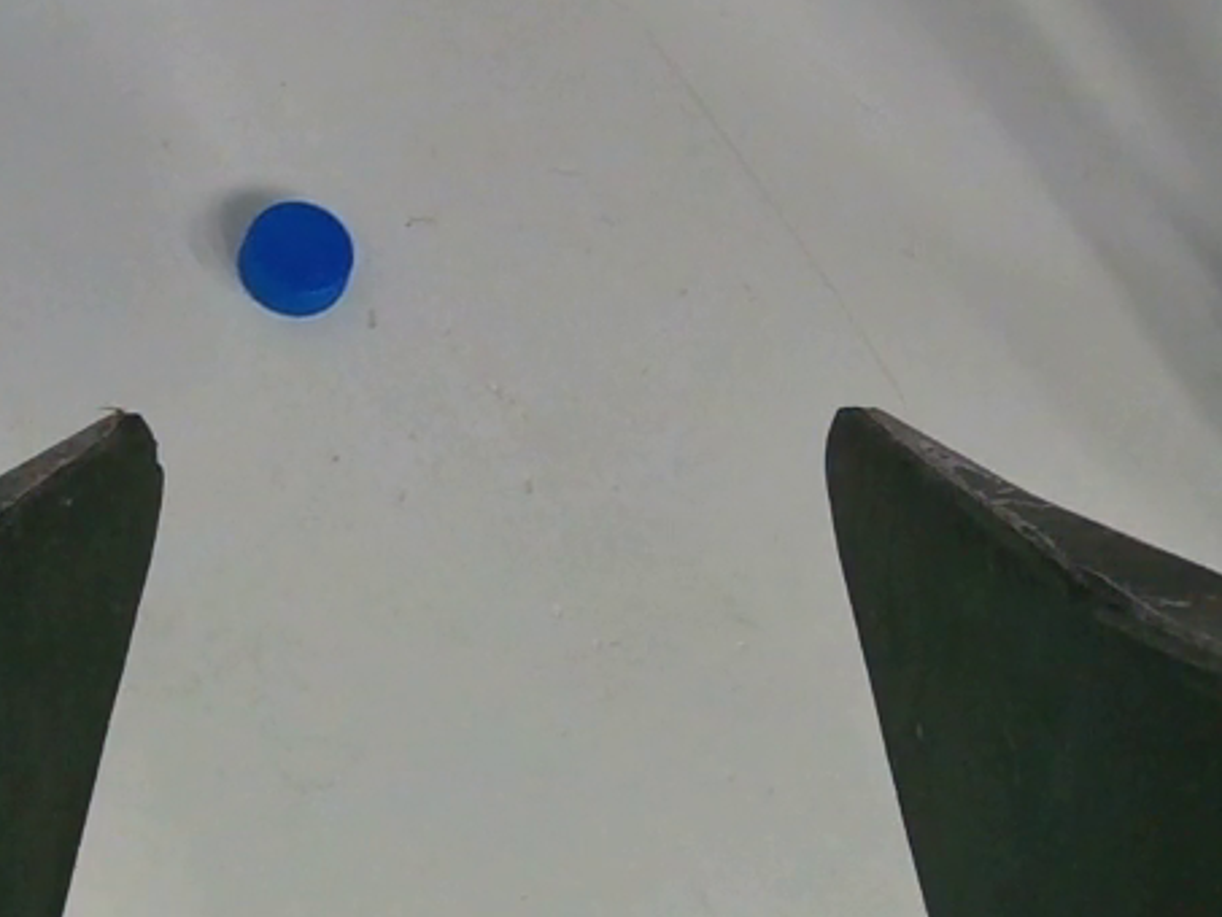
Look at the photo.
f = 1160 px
How much is the width of the blue cap seen at (x=298, y=241)?
Answer: 3.0cm.
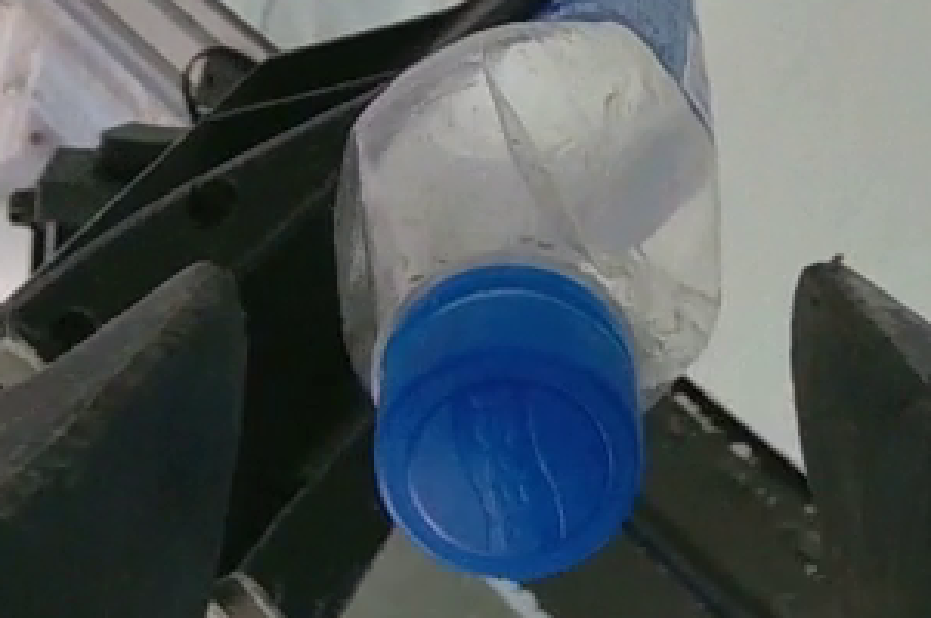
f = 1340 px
How much is the width of the small round blue plastic cap seen at (x=505, y=427)?
Answer: 2.9cm.
